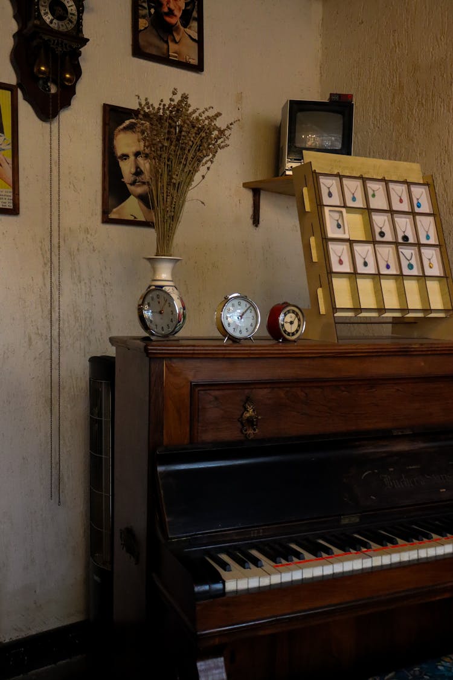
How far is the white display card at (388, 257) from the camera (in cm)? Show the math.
Opposite edges: (385, 244), (390, 274)
True size ≈ 11.4 cm
Size in pixels = sqrt((390 - 385)^2 + (274 - 244)^2) = 30 px
Focal length ≈ 620 px
Depth = focal length * true size / size in pixels = 620 * 11.4 / 30 = 235.6 cm
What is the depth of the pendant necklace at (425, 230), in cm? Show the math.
Opposite edges: (424, 217), (426, 242)
True size ≈ 9.8 cm
Size in pixels = sqrt((426 - 424)^2 + (242 - 217)^2) = 25 px
Depth = focal length * true size / size in pixels = 620 * 9.8 / 25 = 243.0 cm
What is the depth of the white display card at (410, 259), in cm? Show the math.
Opposite edges: (407, 246), (412, 275)
True size ≈ 11.3 cm
Size in pixels = sqrt((412 - 407)^2 + (275 - 246)^2) = 29 px
Depth = focal length * true size / size in pixels = 620 * 11.3 / 29 = 241.6 cm
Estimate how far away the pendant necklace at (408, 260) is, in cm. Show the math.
Opposite edges: (406, 249), (408, 273)
True size ≈ 9.2 cm
Size in pixels = sqrt((408 - 406)^2 + (273 - 249)^2) = 24 px
Depth = focal length * true size / size in pixels = 620 * 9.2 / 24 = 237.7 cm
